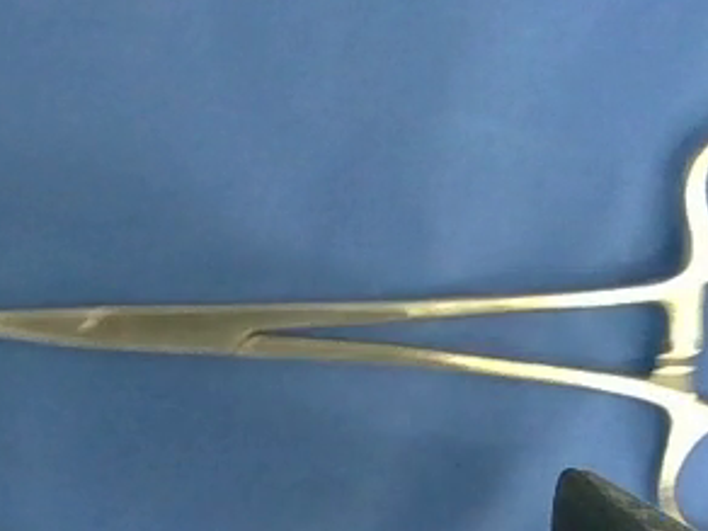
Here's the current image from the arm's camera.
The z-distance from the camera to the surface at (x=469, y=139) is 6.6 inches.
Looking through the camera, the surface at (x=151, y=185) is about 6.5 inches away.
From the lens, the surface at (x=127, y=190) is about 6.5 inches away.
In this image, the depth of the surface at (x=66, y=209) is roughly 6.5 inches.
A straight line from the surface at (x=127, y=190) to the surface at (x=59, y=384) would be 1.3 inches long.
